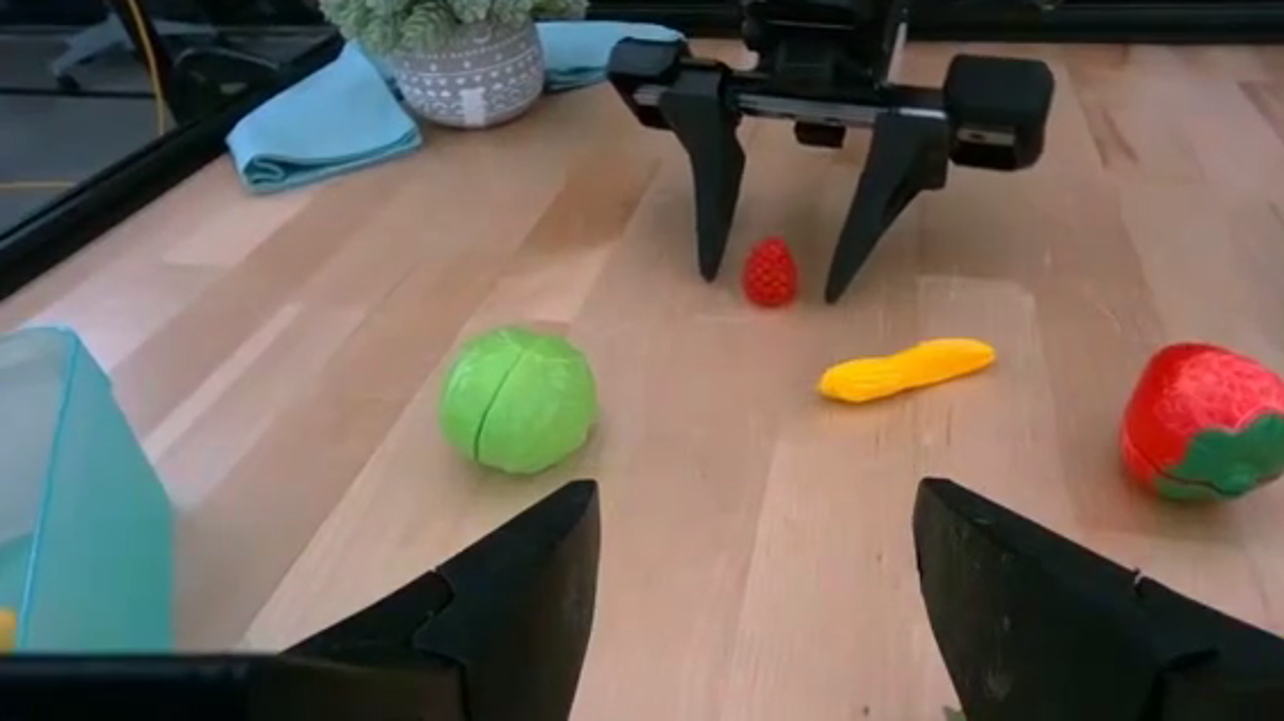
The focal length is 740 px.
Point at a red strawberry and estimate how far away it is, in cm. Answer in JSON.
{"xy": [1202, 420], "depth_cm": 20.2}
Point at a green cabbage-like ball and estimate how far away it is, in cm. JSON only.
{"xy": [518, 399], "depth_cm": 23.0}
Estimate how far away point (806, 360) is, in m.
0.29
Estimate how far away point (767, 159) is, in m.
0.41
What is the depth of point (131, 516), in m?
0.21
